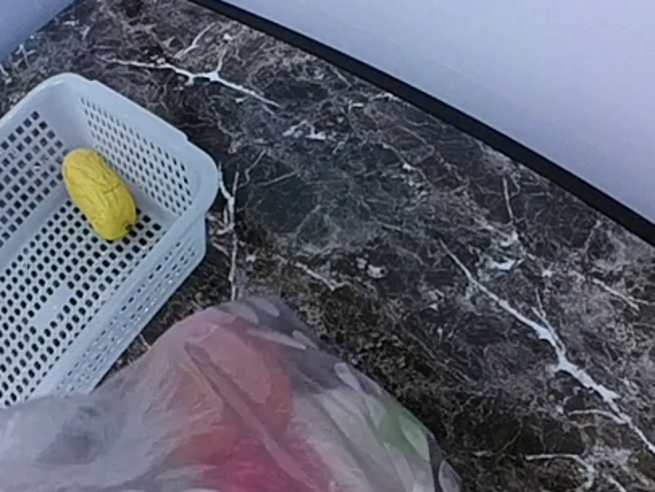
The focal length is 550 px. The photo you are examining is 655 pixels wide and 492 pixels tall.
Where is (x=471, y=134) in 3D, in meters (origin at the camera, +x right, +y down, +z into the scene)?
(0.142, -0.111, 0.528)

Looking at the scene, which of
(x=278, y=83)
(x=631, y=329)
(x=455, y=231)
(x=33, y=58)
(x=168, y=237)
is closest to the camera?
(x=168, y=237)

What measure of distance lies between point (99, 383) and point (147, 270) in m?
0.158

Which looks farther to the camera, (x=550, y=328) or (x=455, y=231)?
(x=455, y=231)

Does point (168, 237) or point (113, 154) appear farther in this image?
point (113, 154)

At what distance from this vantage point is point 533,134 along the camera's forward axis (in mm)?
494

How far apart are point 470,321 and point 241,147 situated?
0.917ft

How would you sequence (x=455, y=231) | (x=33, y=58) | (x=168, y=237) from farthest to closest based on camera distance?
(x=33, y=58) → (x=455, y=231) → (x=168, y=237)

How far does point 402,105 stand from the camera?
54.2cm

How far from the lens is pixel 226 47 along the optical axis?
0.622 metres

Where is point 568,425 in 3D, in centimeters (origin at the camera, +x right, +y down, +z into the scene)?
(18.1, 13.5, 37.4)

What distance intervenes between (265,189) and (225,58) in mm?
202

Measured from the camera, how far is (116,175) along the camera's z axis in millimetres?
530

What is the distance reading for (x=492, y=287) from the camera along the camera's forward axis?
436mm

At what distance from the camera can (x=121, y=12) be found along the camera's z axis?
2.300ft

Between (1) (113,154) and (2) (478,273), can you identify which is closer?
(2) (478,273)

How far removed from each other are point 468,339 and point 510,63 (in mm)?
243

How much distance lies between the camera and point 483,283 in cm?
43.9

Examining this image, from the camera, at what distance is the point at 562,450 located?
1.199 feet

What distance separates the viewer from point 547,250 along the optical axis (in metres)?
0.445

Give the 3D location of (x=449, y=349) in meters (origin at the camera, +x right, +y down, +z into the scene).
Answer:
(0.094, 0.080, 0.417)

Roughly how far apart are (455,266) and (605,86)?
7.74 inches

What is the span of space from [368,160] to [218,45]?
258mm
